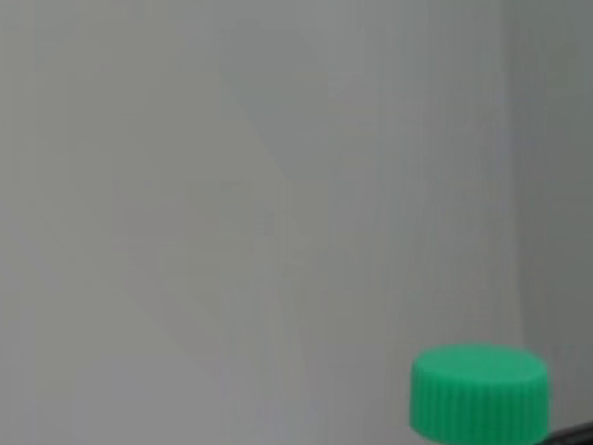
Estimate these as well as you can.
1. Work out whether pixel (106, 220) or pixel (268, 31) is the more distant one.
pixel (268, 31)
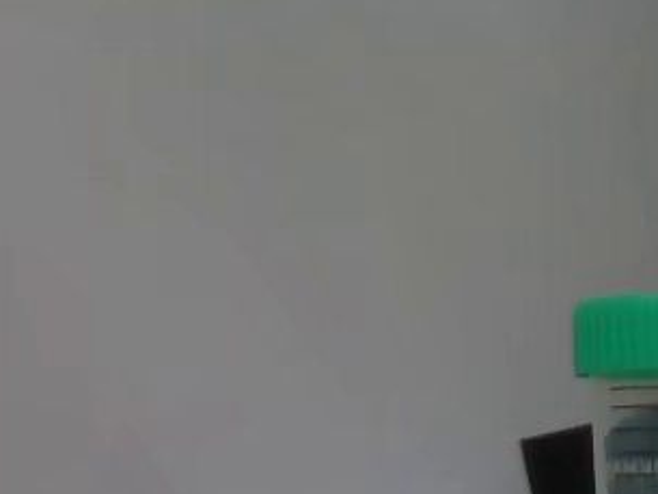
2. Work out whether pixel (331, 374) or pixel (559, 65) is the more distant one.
pixel (559, 65)
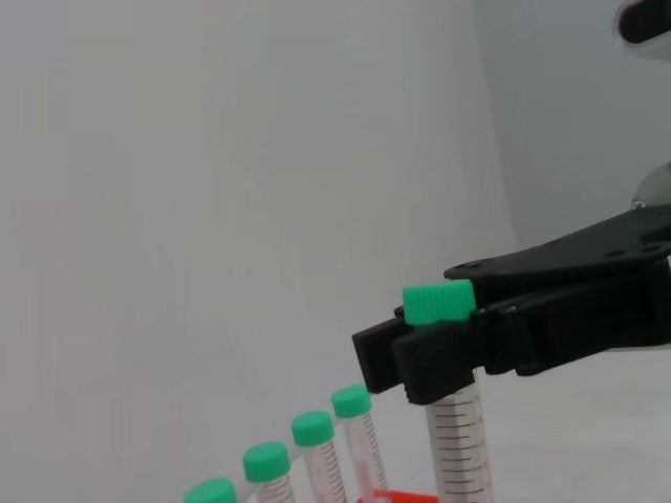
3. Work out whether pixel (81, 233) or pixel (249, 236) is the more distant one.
pixel (249, 236)
